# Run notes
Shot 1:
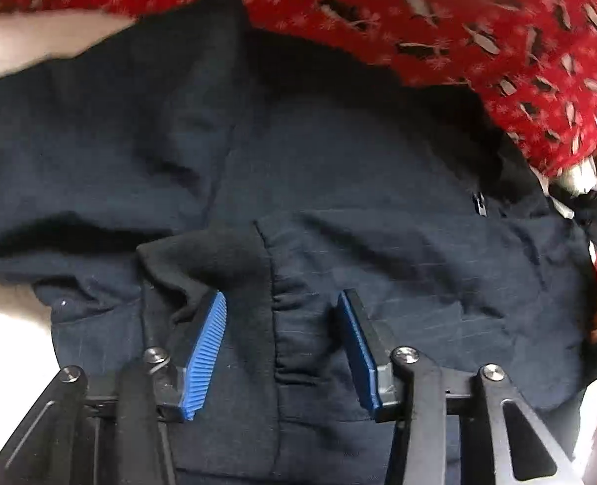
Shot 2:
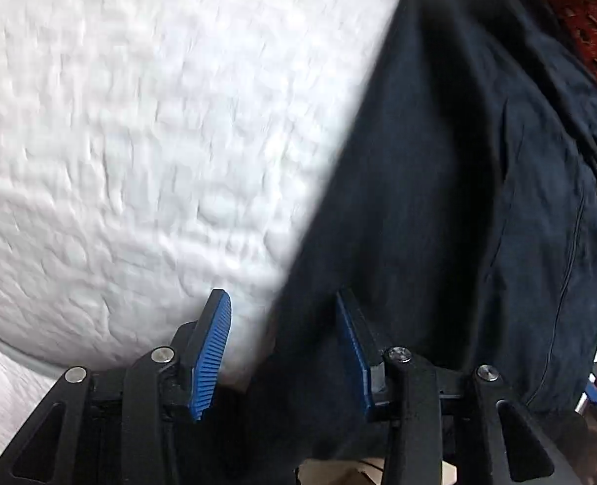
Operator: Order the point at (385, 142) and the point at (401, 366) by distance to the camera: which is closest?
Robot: The point at (401, 366)
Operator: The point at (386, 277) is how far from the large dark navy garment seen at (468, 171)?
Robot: 2.9in
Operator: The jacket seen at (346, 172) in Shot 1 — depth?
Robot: 6.3in
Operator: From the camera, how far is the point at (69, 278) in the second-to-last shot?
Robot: 4.0in
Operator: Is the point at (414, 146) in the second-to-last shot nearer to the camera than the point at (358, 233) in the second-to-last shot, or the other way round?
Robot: The point at (358, 233) in the second-to-last shot
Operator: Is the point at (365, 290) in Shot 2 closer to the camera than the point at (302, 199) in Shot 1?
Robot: Yes
